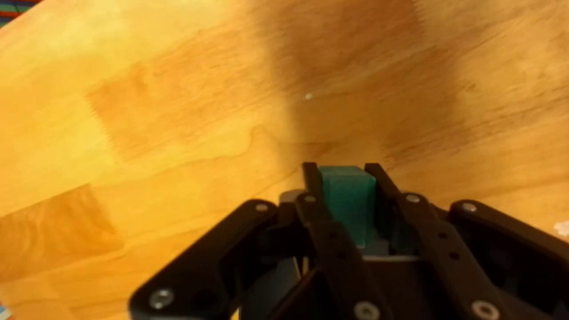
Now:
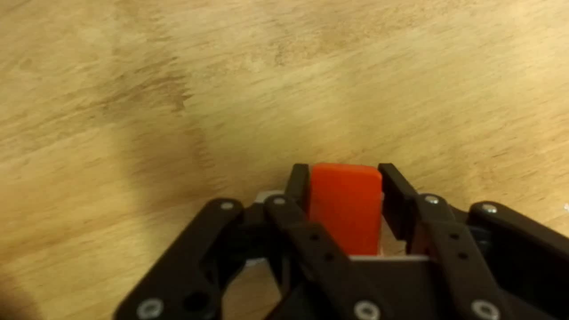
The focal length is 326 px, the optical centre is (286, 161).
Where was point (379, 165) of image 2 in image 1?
moved
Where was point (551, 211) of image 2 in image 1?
out of view
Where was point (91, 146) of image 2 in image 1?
[505, 143]
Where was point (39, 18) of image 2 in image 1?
[487, 54]
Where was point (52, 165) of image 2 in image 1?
[475, 154]
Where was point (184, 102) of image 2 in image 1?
out of view
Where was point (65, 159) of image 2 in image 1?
[485, 150]
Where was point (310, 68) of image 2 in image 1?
out of view
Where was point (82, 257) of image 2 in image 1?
hidden
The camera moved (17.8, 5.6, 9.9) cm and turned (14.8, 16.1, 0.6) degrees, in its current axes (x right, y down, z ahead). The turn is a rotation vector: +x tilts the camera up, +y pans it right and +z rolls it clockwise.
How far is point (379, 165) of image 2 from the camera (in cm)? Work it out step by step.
In image 1: it moved, so can't triangulate
Depth ≈ 16.3 cm
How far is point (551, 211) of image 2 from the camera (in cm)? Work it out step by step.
In image 1: out of view, so can't triangulate
Depth ≈ 17.9 cm
